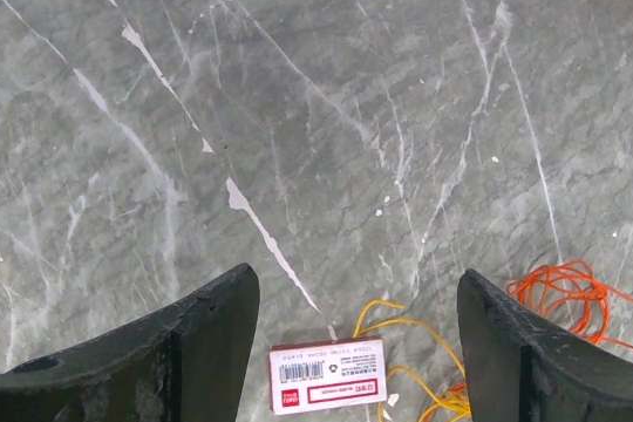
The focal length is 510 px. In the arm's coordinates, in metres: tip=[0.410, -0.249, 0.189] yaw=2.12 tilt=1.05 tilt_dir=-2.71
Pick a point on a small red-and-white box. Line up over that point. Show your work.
Small red-and-white box: at (328, 373)
Spot straight below the gripper: (309, 285)
Error right in the image: about 0.013 m
Error up in the image: about -0.052 m
Image right, in the arm's axes = (cos(yaw), sin(yaw)) = (cos(2.12), sin(2.12)) = (-0.522, 0.853)
Image up, in the arm's axes = (-sin(yaw), cos(yaw)) = (-0.853, -0.522)
Move = error right * image right + error up * image up = 0.013 * (-0.522, 0.853) + (-0.052) * (-0.853, -0.522) = (0.038, 0.038) m
New position = tip + move = (0.410, -0.249) + (0.038, 0.038) = (0.448, -0.211) m
Length of the move = sqrt(0.038^2 + 0.038^2) = 0.054 m
Lined up before the move (within 0.02 m)? 0.054 >= 0.02, so no
